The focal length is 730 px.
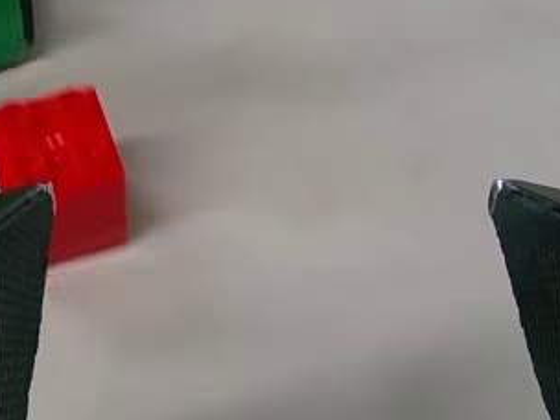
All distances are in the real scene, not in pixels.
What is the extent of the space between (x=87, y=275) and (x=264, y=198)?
0.056 metres

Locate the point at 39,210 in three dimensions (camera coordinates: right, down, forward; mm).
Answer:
(-31, 0, 93)

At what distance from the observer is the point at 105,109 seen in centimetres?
22.8

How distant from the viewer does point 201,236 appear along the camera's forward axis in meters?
0.209

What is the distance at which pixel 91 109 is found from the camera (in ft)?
0.606

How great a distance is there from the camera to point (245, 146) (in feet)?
0.748

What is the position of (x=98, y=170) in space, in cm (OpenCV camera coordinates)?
(-4.5, -1.0, 17.7)

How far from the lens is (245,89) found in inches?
9.46

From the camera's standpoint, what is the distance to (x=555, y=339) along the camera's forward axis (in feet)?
0.297

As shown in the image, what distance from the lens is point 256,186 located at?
8.68 inches

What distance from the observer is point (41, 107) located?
0.183 meters

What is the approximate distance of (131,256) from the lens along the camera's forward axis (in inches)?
7.97

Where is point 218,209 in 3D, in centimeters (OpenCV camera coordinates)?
(-1.8, 0.0, 21.5)
